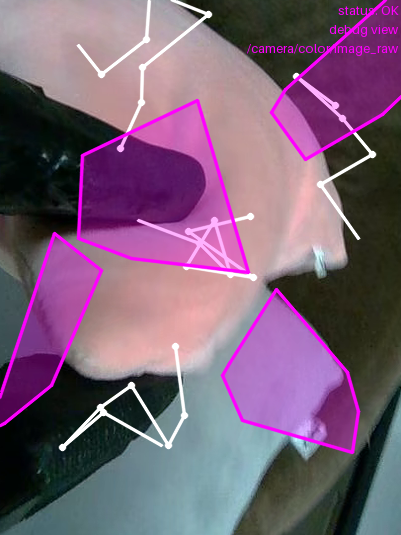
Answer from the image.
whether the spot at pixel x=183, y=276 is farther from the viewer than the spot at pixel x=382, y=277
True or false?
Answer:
False.
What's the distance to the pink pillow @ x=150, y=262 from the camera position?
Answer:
About 6.7 cm.
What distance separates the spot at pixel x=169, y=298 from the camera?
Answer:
About 6.6 cm.
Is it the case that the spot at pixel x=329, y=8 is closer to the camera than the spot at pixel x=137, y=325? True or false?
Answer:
False.
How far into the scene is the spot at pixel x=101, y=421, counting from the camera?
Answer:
About 6.3 cm.
